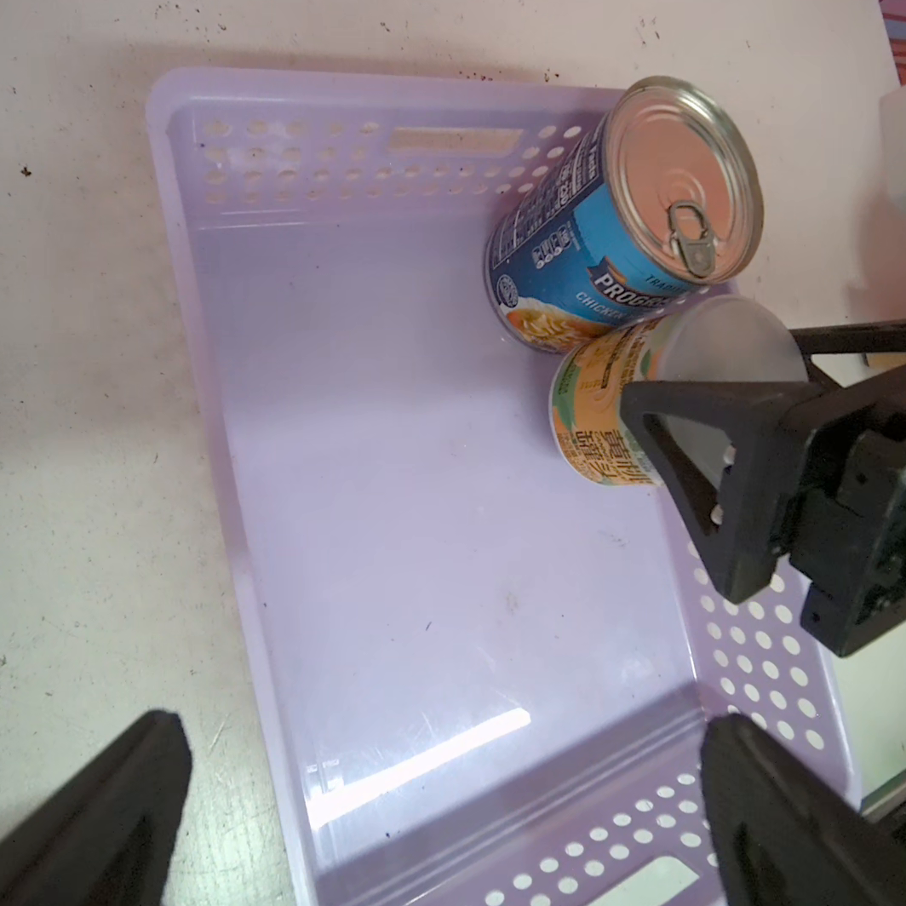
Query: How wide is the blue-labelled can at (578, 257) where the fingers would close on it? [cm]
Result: 7.6 cm or so.
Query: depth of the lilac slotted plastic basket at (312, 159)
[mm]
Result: It's 239 mm away.
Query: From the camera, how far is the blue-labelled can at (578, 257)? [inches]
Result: 10.0 in or so.
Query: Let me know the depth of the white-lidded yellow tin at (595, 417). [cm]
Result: Looks like 27.1 cm.
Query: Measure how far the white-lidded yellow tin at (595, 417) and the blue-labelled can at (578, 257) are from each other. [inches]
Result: roughly 2.7 in
